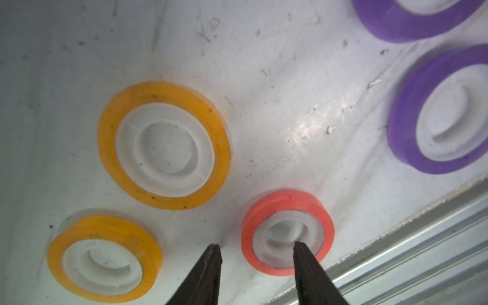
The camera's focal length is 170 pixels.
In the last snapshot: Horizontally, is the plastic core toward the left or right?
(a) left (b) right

b

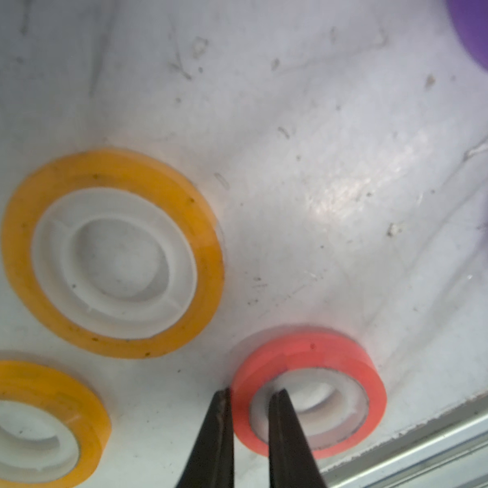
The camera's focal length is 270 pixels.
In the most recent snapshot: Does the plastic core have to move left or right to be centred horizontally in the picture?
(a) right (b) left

a

